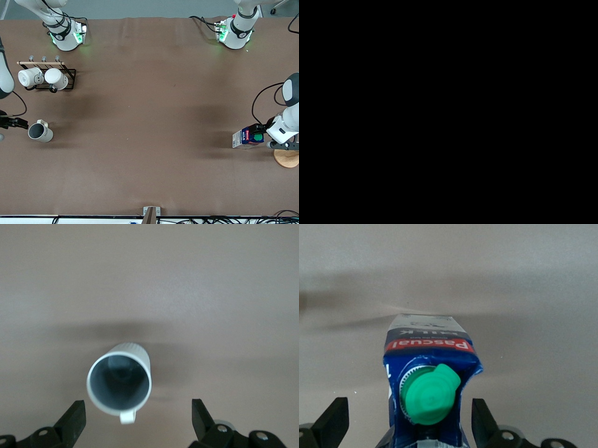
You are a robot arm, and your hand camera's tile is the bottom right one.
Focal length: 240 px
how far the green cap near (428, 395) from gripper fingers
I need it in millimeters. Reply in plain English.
The distance separating the green cap near (428, 395) from the fingertips is 44 millimetres.
